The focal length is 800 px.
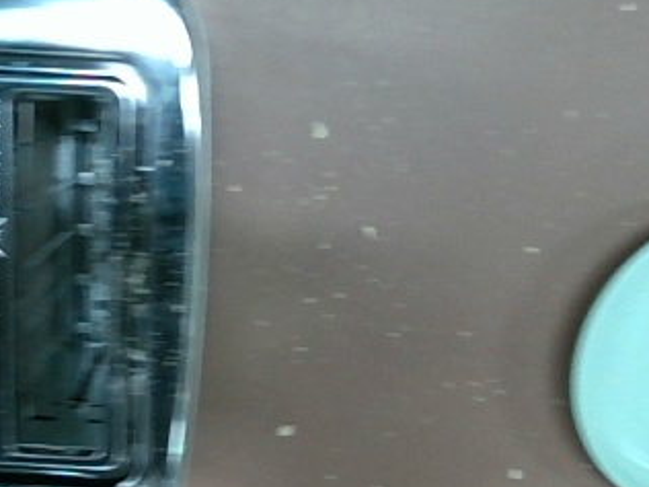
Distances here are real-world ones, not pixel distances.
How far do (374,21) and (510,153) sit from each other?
109 mm

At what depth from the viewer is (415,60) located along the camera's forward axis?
470mm

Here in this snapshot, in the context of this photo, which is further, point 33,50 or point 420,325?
point 420,325

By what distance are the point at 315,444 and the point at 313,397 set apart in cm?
3.2

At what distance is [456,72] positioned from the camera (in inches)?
18.69

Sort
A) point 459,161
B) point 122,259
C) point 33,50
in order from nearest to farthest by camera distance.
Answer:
point 33,50, point 122,259, point 459,161

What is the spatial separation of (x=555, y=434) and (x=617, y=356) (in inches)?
2.44

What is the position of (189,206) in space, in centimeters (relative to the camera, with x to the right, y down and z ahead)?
(-4.9, -1.3, 28.5)

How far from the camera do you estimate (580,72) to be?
0.48 metres

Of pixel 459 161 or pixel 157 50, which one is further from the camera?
pixel 459 161

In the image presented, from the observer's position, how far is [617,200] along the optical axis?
0.50 metres

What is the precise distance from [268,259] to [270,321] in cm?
3.8

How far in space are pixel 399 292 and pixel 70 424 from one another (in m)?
0.24

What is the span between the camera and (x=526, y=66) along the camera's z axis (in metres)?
0.48

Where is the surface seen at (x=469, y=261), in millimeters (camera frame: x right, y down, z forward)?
(85, 12, 496)

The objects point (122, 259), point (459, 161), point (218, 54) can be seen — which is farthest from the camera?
point (459, 161)

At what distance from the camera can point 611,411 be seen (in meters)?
0.52

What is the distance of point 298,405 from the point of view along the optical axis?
498mm

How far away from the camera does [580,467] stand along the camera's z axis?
1.748ft

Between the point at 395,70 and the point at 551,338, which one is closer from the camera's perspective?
the point at 395,70

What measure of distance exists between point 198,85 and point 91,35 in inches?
1.58

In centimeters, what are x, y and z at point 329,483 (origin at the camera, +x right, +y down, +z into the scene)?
(0.3, 15.6, 51.1)

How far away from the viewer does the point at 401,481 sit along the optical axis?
518mm
